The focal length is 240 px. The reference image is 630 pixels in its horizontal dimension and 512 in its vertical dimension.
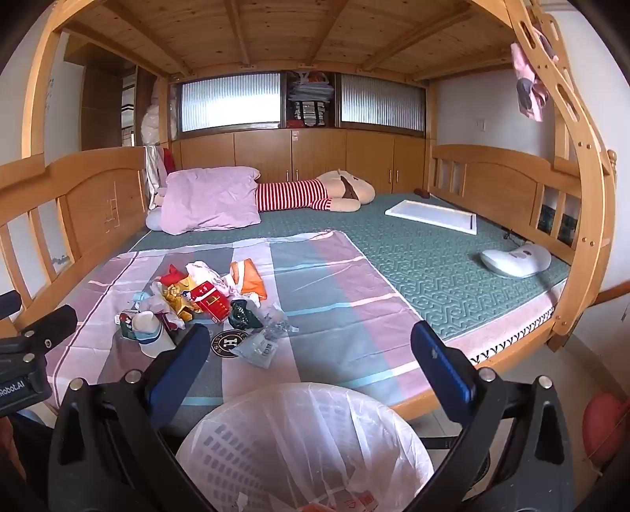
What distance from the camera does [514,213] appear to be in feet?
3.17

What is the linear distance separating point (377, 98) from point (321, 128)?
20.44 inches

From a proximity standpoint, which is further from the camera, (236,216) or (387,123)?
(387,123)

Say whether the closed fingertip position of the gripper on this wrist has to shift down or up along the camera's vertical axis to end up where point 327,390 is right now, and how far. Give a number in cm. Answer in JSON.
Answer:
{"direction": "down", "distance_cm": 13.1}

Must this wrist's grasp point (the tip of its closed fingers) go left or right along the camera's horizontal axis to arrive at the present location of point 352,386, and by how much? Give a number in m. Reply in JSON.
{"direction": "right", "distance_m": 0.064}

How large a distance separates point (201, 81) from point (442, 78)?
5.849 feet

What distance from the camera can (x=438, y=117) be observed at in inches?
58.55

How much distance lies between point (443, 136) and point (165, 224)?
1.94m

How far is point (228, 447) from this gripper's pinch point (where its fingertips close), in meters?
0.28

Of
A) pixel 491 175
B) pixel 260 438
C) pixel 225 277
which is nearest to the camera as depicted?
pixel 260 438

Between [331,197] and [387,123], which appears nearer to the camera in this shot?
[331,197]

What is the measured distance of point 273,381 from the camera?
36.0 centimetres

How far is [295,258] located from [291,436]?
55.9 centimetres

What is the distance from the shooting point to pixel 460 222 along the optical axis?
1139 millimetres

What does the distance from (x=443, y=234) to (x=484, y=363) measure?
726 mm

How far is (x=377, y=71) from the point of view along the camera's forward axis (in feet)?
4.32

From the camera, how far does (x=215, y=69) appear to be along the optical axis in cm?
115.8

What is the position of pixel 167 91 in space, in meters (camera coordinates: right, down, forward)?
(-0.976, -1.110, 1.139)

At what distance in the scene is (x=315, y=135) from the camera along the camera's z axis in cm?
152.2

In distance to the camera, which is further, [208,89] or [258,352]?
[208,89]

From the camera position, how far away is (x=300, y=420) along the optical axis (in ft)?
0.90

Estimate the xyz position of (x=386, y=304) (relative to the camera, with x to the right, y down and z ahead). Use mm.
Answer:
(175, 115, 549)

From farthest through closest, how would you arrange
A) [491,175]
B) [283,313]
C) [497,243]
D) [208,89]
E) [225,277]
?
[208,89], [491,175], [497,243], [225,277], [283,313]

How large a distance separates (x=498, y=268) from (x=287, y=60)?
5.399 ft

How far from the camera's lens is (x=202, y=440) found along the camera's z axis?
219mm

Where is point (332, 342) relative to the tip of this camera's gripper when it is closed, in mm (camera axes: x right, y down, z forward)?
(38, 131, 316)

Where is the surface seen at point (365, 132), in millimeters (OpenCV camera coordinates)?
(382, -889, 1564)
